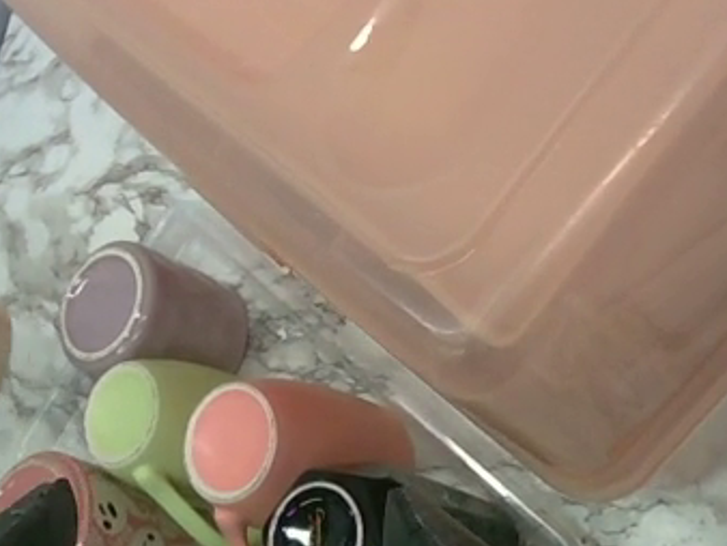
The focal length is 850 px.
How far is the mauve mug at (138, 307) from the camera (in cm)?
52.5
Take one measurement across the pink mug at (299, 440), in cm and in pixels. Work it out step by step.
True size ≈ 8.9 cm
Edges: (216, 520), (347, 396)
Size in pixels = sqrt((347 - 216)^2 + (520 - 396)^2) = 180 px
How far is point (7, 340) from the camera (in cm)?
50.7
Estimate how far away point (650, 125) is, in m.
0.189
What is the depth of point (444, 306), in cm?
21.5
